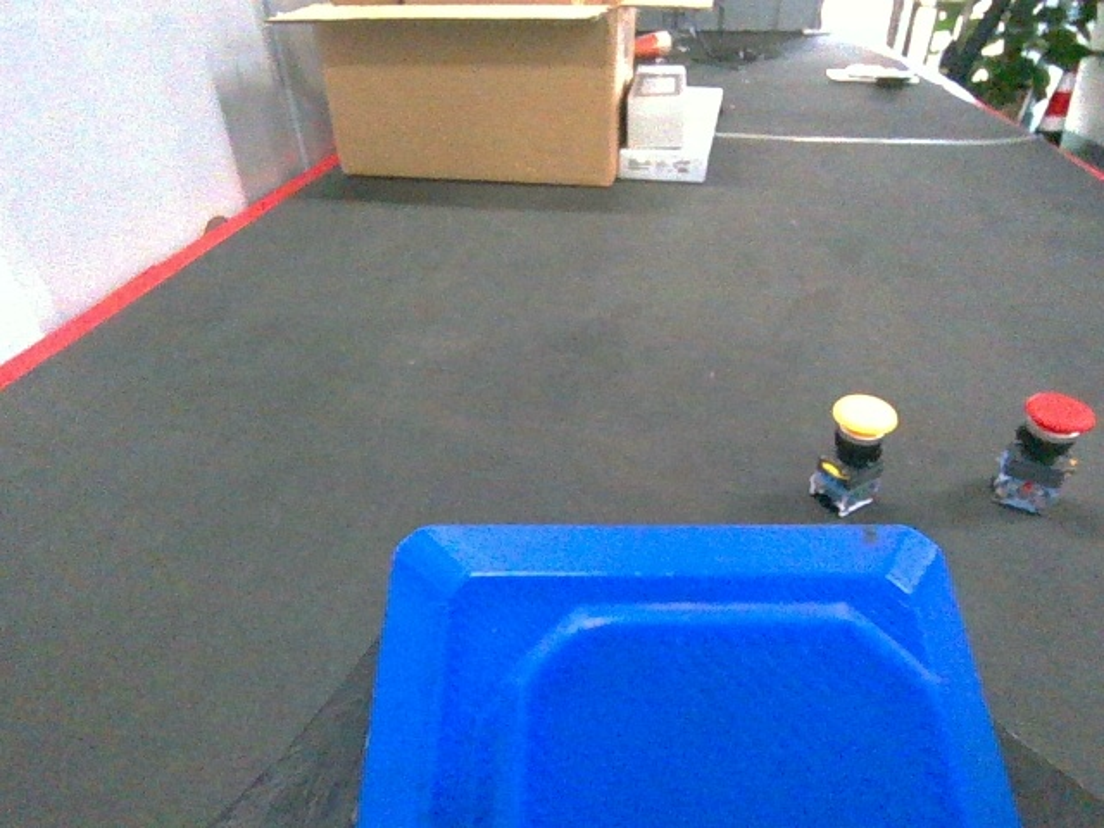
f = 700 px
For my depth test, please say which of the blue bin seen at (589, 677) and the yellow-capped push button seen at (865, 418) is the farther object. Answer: yellow-capped push button
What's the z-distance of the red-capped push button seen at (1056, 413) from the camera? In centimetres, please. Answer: 44.2
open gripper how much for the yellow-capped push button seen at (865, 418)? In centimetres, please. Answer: 3.7
